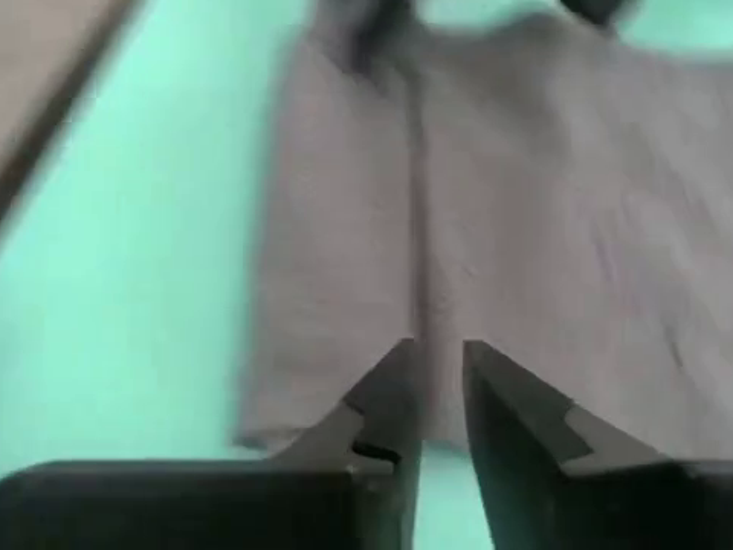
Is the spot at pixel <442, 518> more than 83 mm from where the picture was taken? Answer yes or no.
yes
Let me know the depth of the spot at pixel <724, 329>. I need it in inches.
about 8.4 in
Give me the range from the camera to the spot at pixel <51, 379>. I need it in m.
about 0.192 m
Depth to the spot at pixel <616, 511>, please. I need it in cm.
about 4.4 cm
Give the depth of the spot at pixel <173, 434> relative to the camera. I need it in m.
about 0.186 m
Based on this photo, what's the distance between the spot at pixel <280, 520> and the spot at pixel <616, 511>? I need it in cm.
about 3.1 cm
